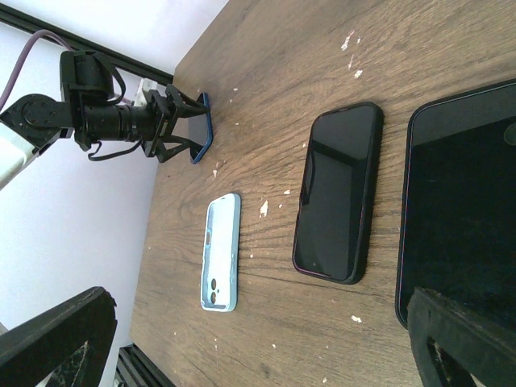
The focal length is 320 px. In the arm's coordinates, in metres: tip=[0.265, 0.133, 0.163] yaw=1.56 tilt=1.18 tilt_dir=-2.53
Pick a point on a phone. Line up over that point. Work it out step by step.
Phone: pixel (343, 149)
Going straight down, the gripper lands at: (482, 318)
Offset right in the image ≈ -0.067 m
Offset up in the image ≈ 0.137 m
Image right, in the arm's axes = (cos(yaw), sin(yaw)) = (cos(1.56), sin(1.56)) = (0.011, 1.000)
Image up, in the arm's axes = (-sin(yaw), cos(yaw)) = (-1.000, 0.011)
Move = offset right × image right + offset up × image up = -0.067 × (0.011, 1.000) + 0.137 × (-1.000, 0.011) = (-0.138, -0.065) m
Target = tip + move = (0.265, 0.133) + (-0.138, -0.065) = (0.127, 0.068) m
Distance to move = √((-0.138)² + (-0.065)²) = 0.153 m
Lined up already (within 0.02 m)? 0.153 ≥ 0.02, so no
